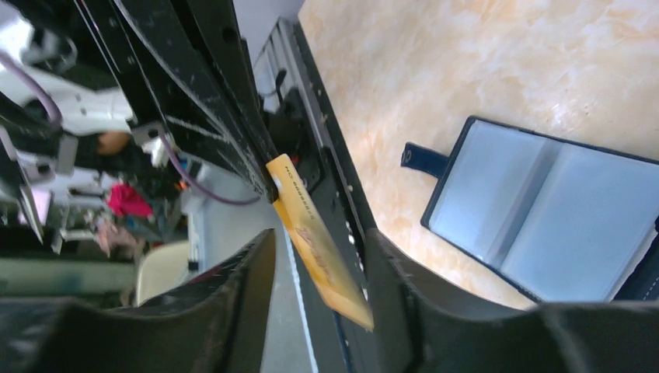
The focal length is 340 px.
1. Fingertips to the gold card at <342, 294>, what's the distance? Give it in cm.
2.9 cm
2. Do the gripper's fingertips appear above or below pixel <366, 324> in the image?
above
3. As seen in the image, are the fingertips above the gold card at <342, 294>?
yes
